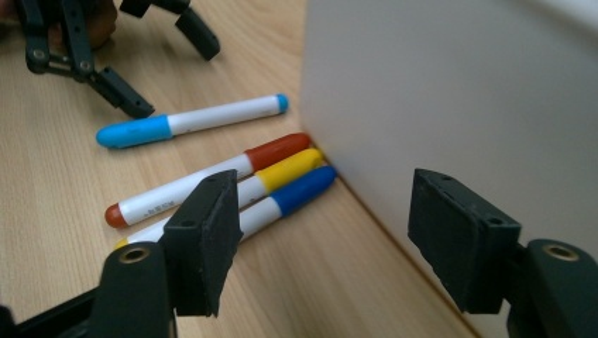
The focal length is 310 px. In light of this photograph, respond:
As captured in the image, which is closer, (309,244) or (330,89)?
(330,89)

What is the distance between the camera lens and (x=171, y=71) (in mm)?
265

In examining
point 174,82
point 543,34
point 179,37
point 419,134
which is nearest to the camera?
point 543,34

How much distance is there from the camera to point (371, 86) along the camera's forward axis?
0.448 feet

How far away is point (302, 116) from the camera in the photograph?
215 millimetres

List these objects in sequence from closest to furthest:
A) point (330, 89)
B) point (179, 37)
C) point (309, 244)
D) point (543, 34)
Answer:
point (543, 34)
point (330, 89)
point (309, 244)
point (179, 37)

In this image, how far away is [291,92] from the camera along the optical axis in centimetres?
26.2

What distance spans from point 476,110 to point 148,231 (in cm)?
16.6

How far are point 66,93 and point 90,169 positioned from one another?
8.2cm

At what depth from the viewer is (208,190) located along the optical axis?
0.270 ft

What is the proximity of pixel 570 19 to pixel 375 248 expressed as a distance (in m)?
0.15

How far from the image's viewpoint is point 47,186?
0.635 feet

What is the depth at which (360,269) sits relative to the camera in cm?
18.2

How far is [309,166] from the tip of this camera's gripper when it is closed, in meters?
0.09

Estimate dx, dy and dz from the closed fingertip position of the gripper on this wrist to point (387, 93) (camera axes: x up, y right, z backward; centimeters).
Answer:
(3.9, 2.9, -1.8)

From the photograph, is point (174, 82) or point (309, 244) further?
point (174, 82)

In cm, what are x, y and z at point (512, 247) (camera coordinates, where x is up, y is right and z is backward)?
(-1.7, 4.6, -6.5)

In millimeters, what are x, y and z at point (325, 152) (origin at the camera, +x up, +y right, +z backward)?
(11, 18, -208)

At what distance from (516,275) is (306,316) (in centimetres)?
12.4

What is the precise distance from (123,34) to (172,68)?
0.232 feet

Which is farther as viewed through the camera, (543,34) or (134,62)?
(134,62)

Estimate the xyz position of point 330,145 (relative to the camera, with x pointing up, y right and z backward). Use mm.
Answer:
(15, 21, -197)

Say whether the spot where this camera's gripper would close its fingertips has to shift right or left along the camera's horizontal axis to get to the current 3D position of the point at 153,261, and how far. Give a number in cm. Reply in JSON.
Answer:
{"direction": "left", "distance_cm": 3.8}

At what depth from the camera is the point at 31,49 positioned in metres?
0.18

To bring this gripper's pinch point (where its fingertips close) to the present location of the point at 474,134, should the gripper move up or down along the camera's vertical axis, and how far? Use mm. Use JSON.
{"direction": "up", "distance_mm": 18}

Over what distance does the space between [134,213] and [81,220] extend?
38 mm

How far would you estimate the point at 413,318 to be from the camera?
16.9 cm
